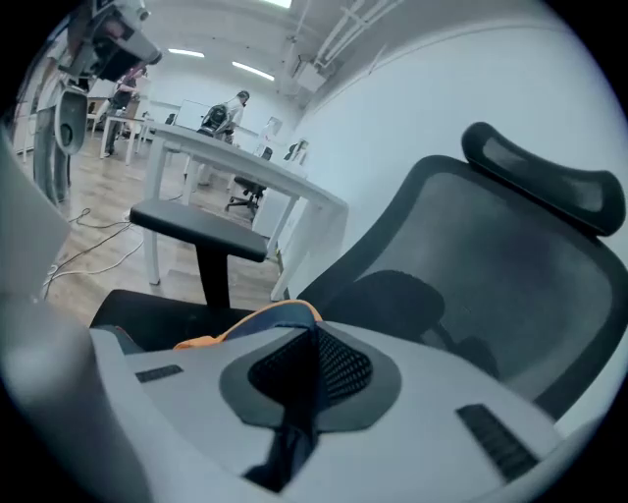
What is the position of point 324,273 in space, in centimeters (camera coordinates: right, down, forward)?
(2.4, 5.2, 31.0)

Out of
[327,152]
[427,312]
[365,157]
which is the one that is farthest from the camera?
[327,152]

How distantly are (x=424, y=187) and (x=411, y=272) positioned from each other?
20.9 centimetres

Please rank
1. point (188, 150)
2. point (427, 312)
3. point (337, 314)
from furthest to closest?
point (188, 150)
point (337, 314)
point (427, 312)

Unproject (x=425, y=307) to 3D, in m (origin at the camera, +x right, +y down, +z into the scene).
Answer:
(0.166, 0.085, 0.178)

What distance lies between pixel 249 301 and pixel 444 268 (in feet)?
3.114

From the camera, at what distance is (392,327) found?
19.4 cm

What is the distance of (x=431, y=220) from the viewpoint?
0.776ft

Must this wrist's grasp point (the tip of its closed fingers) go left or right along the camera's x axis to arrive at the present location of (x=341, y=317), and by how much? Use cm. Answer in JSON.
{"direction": "right", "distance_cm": 6.0}

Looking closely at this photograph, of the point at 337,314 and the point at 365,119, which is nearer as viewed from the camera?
the point at 337,314

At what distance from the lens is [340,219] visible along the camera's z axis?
0.716m

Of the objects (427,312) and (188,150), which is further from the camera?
(188,150)

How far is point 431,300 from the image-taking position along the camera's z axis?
0.583ft

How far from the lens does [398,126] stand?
50.9 centimetres

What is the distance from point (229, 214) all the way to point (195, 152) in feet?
4.659

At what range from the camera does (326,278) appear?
0.306 metres

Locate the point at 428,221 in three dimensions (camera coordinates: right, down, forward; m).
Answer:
(0.224, -0.054, 0.241)

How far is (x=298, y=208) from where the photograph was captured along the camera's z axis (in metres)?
1.285

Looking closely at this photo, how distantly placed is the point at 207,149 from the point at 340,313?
62.9 cm

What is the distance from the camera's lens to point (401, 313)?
0.640ft

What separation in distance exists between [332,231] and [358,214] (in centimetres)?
17.5

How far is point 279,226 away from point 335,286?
0.994 metres

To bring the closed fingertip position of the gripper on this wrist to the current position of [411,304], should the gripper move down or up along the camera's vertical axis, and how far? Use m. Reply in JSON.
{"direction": "down", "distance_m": 0.031}

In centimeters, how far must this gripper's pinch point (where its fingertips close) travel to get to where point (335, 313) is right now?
17.9

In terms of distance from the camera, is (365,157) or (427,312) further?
(365,157)

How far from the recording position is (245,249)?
23.9 cm

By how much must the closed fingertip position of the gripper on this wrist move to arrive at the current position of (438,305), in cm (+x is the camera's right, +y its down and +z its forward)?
(18.8, 2.8, 6.1)
